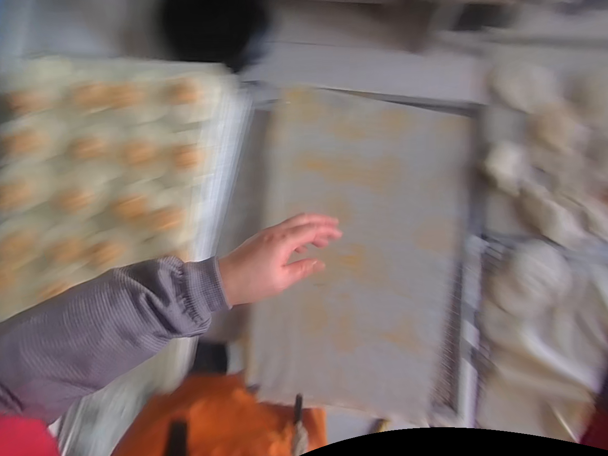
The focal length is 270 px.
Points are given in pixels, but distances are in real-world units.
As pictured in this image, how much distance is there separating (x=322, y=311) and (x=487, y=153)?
17.29 inches

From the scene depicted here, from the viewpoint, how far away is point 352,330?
0.516 metres

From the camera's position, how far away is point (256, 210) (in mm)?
545

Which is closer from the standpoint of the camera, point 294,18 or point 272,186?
point 272,186

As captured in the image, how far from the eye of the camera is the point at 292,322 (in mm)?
531

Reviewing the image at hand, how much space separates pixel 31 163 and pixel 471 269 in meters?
0.844

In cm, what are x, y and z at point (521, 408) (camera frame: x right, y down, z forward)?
(37.9, 31.4, 46.8)

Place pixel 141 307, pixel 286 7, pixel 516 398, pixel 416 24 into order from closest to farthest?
pixel 141 307 → pixel 516 398 → pixel 416 24 → pixel 286 7

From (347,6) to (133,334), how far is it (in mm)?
1712

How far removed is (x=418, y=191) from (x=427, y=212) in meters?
0.046

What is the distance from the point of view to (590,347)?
46.9 centimetres

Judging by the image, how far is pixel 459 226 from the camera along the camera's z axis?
0.525 m

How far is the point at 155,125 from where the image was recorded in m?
0.496

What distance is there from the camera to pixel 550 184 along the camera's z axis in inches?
19.15

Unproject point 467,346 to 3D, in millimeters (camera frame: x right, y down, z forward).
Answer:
(300, 217, 495)

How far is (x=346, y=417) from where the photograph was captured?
0.493 m

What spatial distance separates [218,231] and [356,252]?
275 millimetres

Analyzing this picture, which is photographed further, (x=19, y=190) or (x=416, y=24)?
(x=416, y=24)

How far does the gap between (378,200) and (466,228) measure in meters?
0.177

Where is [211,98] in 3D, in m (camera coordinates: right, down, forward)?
(-0.175, -0.245, 0.510)

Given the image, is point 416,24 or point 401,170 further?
point 416,24

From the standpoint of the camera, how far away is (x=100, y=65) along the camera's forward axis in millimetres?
520

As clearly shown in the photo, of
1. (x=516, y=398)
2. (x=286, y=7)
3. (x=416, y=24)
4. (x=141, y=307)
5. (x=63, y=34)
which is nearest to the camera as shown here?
(x=141, y=307)
